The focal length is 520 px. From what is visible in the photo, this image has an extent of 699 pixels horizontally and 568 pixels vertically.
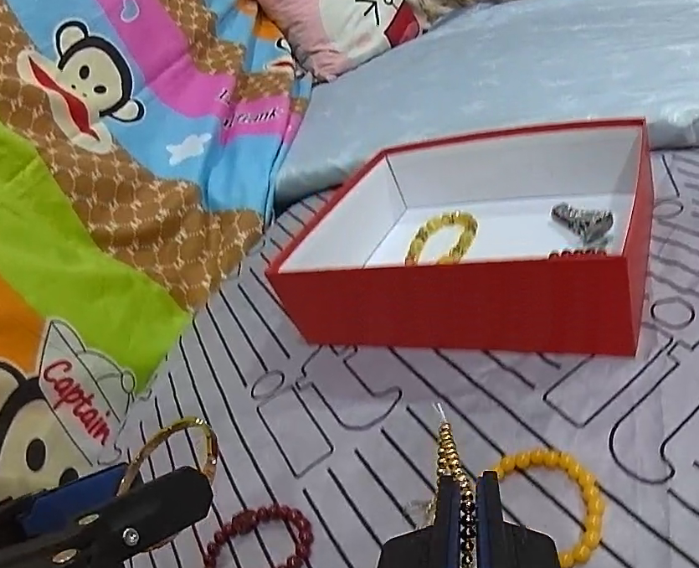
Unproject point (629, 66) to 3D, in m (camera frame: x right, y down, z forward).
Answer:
(0.309, -0.272, 0.514)

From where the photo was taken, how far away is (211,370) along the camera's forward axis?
0.404 m

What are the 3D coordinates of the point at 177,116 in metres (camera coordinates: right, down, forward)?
(-0.255, -0.243, 0.699)

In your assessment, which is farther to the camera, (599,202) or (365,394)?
(599,202)

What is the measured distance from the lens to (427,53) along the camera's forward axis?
2.926 feet

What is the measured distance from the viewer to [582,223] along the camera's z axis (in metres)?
0.331

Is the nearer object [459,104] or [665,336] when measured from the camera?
[665,336]

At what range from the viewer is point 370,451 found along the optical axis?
0.888 ft

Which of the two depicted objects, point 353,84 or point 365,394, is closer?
point 365,394

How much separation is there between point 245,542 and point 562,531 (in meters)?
0.170

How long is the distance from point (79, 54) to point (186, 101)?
0.192 metres

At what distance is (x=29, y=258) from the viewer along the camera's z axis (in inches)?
15.98

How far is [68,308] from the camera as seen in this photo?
41.6cm

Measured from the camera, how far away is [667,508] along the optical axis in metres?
0.169

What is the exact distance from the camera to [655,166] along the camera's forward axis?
376mm

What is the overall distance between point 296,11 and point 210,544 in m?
0.991

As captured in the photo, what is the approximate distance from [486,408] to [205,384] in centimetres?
22.9
